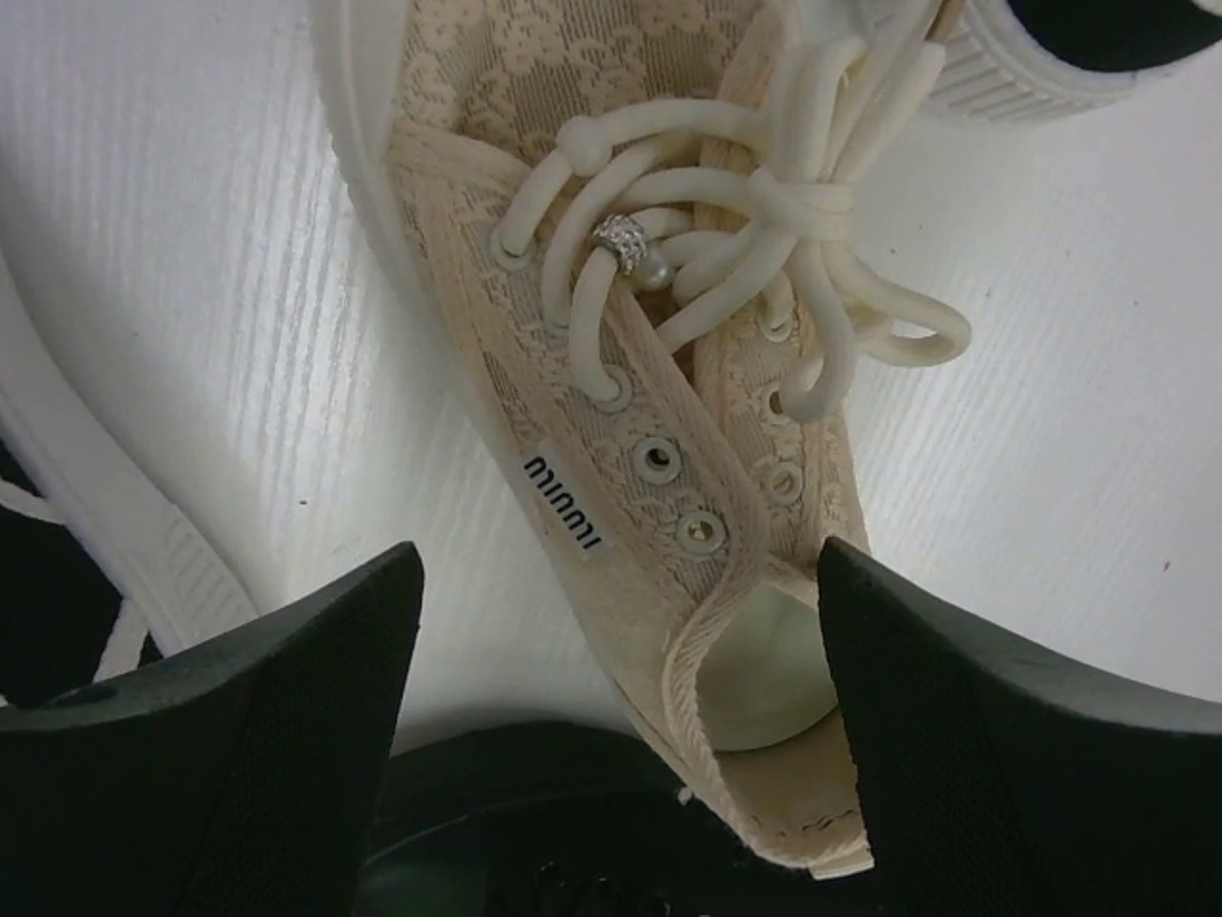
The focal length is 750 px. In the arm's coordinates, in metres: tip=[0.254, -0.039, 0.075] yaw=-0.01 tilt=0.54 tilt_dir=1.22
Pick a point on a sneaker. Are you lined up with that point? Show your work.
Sneaker: pixel (655, 405)
Where the gripper would land: (613, 554)
Gap right in the image ≈ 0.009 m
Gap up in the image ≈ 0.031 m
Image right, in the arm's axes = (cos(yaw), sin(yaw)) = (cos(-0.01), sin(-0.01)) = (1.000, -0.010)
Image up, in the arm's axes = (-sin(yaw), cos(yaw)) = (0.010, 1.000)
Move = gap right × image right + gap up × image up = 0.009 × (1.000, -0.010) + 0.031 × (0.010, 1.000) = (0.009, 0.031) m
New position = tip + move = (0.254, -0.039) + (0.009, 0.031) = (0.263, -0.008) m
Distance to move = √(0.009² + 0.031²) = 0.032 m
Lined up (within 0.02 m)? 0.032 ≥ 0.02, so no
